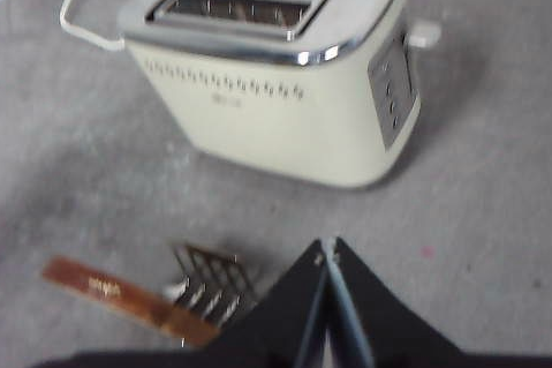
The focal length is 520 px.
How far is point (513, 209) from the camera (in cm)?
45.3
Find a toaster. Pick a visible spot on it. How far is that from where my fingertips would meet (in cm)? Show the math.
Where the fingertips would meet: pixel (332, 276), depth: about 12.3 cm
Toaster: pixel (274, 49), depth: about 38.1 cm
Ahead = object depth - fingertip depth = 38.1 - 12.3 = 25.8 cm
Right of the fingertips: about -4.0 cm
Down from the fingertips: about -10.5 cm
Total distance = sqrt(ahead^2 + right^2 + down^2) = sqrt(25.8^2 + (-4.0)^2 + (-10.5)^2) = 28.1 cm
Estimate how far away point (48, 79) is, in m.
0.75
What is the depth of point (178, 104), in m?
0.49
